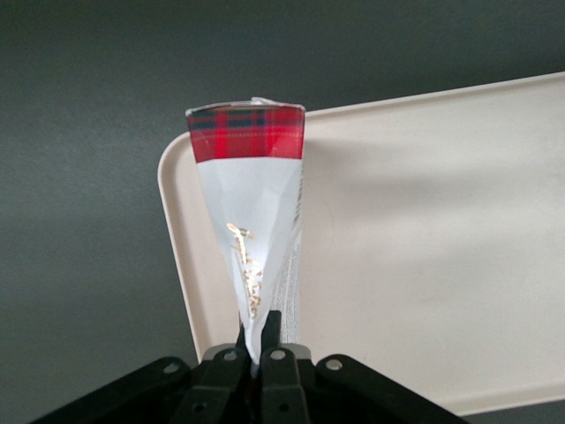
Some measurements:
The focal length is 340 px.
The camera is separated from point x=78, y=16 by 242 millimeters.
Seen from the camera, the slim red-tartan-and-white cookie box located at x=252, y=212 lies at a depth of 126 millimeters.
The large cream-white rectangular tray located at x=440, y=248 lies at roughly 278 millimeters from the camera.
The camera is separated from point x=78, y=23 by 243 millimeters.
